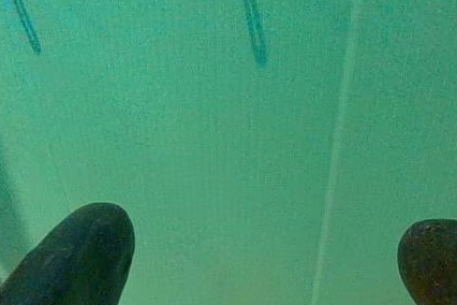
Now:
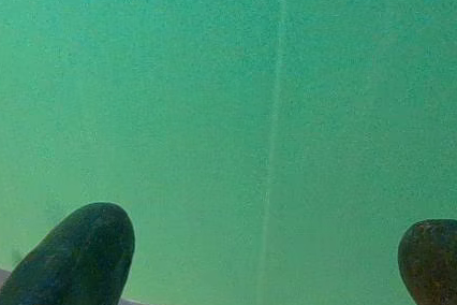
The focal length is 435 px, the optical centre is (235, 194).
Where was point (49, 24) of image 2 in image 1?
[15, 98]
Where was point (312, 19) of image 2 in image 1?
[395, 111]
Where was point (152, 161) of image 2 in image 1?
[155, 274]
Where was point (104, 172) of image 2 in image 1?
hidden
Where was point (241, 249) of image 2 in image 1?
out of view
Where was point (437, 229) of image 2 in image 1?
on the gripper
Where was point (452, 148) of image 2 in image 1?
out of view
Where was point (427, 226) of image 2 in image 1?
on the gripper
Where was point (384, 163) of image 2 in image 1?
out of view
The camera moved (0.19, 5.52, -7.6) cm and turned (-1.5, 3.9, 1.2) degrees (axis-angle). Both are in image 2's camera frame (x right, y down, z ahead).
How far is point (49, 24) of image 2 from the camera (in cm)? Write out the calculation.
Same point in image 1: (15, 98)
Lens distortion: small
Corrected for the turn = (15, 98) rotated by (1.5, -3.9, -1.2) degrees = (-27, 87)
Shift in x = -27 - 49 = -76 px
Pixels from centre = -27 - 235 = -262 px
Depth = (focal length * move right - pixels from centre * move ahead) / shift = (435 * 0.19 - (-262) * (-7.6)) / (-76) = (82.65 - 1991.2) / (-76) = -1908.55 / (-76) = 25.1 cm
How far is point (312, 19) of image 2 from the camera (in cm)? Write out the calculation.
Same point in image 1: (395, 111)
Lens distortion: small
Corrected for the turn = (395, 111) rotated by (1.5, -3.9, -1.2) degrees = (361, 98)
Shift in y = 98 - 19 = 79 px
Pixels from centre = 98 - 194 = -96 px
Depth = (focal length * move down - pixels from centre * move ahead) / shift = (435 * 5.52 - (-96) * (-7.6)) / 79 = (2401.2 - 729.6) / 79 = 1671.6 / 79 = 21.2 cm
